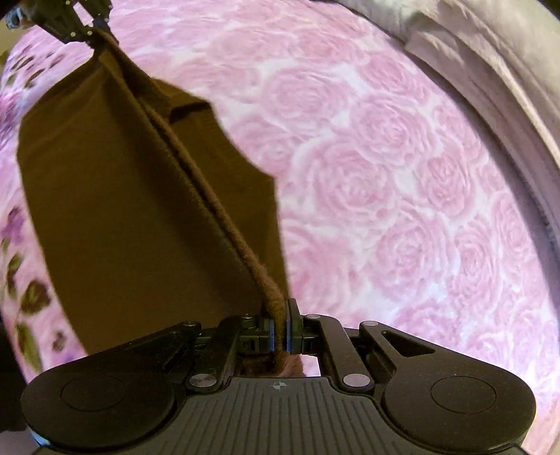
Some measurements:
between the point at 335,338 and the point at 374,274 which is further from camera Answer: The more distant is the point at 374,274.
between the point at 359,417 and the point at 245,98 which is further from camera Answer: The more distant is the point at 245,98.
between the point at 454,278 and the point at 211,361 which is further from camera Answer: The more distant is the point at 454,278.
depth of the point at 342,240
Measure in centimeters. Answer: Approximately 24.8 centimeters.
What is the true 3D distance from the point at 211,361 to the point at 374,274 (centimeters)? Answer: Best guess: 21.4 centimeters.
